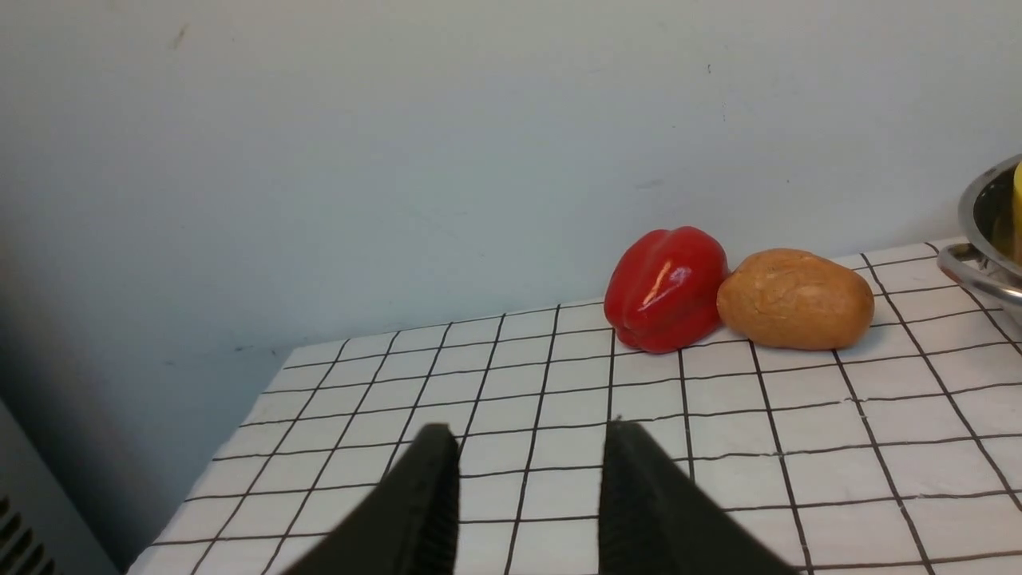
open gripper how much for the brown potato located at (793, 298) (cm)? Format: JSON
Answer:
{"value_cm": 6.2}
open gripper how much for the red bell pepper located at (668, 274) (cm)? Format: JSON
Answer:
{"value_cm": 7.3}
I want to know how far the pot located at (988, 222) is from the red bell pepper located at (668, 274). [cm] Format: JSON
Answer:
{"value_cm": 19.0}
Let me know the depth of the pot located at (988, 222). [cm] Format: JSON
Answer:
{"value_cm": 43.7}
